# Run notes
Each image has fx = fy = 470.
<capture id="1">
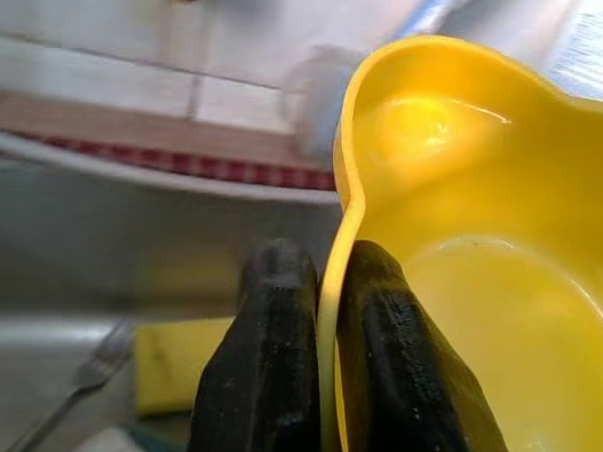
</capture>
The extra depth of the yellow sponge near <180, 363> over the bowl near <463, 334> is 7.7 inches.
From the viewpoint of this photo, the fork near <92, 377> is 12.9 inches away.
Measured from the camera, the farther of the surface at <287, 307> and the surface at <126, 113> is the surface at <126, 113>.
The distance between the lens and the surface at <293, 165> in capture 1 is 13.9 inches.
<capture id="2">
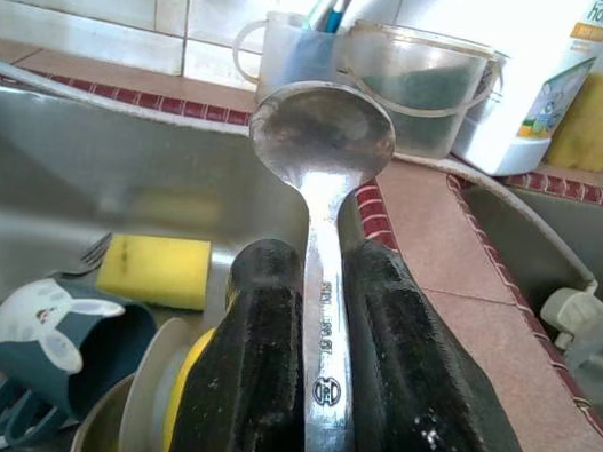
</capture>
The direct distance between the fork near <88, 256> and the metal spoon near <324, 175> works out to 14.5 inches.
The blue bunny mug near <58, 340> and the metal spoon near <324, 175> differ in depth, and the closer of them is the metal spoon.
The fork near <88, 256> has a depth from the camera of 16.7 inches.
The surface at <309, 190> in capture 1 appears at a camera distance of 13.3 inches.
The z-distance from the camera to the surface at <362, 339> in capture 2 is 2.9 inches.
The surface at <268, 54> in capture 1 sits 14.2 inches from the camera.
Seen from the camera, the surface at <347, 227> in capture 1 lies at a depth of 3.3 inches.
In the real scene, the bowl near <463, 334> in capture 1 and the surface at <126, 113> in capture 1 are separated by 11.8 inches, point to point.
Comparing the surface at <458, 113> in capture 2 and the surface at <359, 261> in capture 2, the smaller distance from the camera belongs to the surface at <359, 261> in capture 2.
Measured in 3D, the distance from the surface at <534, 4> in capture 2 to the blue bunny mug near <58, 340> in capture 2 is 16.3 inches.
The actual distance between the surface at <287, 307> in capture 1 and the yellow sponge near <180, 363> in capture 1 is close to 11.4 inches.
